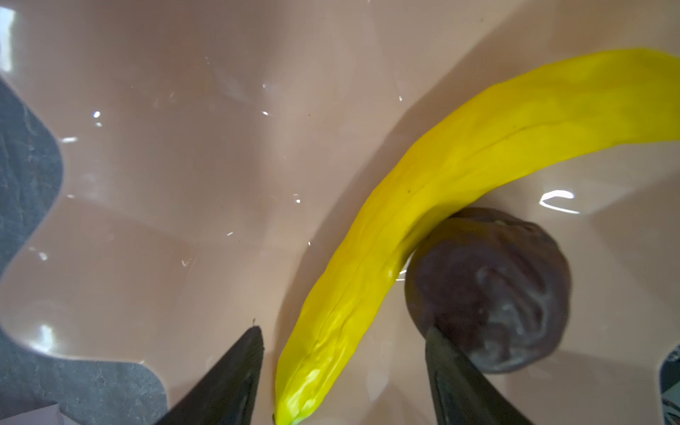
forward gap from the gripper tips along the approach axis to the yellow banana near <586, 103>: 7 mm
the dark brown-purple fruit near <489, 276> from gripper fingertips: 59 mm
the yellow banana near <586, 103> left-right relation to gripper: right
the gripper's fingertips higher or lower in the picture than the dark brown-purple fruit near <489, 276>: lower
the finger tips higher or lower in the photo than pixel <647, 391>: higher
